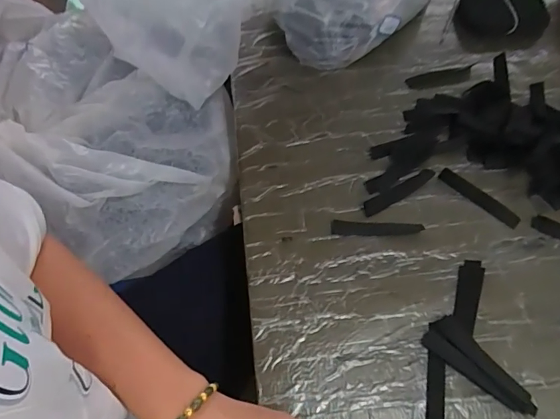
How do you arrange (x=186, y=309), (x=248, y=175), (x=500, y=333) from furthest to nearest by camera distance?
(x=186, y=309)
(x=248, y=175)
(x=500, y=333)

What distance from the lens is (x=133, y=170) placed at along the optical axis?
464 mm

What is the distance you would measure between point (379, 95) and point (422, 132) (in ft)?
0.244

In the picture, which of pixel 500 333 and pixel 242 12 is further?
pixel 242 12

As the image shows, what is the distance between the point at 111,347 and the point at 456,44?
1.806ft

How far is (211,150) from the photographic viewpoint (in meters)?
0.516

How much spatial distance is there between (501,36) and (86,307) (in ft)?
1.946

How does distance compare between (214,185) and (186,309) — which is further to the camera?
(186,309)

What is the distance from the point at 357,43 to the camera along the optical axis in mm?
522

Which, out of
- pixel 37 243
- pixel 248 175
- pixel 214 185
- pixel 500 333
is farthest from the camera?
pixel 214 185

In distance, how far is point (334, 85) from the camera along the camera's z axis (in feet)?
1.754

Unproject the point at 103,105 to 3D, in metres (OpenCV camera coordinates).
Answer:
(-0.214, -0.127, 0.510)

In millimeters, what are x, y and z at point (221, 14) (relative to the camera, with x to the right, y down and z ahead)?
(-72, -239, 515)

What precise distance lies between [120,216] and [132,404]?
21.8cm

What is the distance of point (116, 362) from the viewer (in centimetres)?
32.0

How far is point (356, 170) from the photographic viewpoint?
1.537ft

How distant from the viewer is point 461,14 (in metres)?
0.582

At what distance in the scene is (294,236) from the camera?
1.404 ft

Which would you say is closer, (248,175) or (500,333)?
(500,333)

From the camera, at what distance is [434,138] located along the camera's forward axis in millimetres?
488

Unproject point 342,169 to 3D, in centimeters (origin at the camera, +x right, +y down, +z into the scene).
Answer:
(7.0, -4.5, 46.9)

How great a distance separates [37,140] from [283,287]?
1.006 feet

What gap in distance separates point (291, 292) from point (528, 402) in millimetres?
219
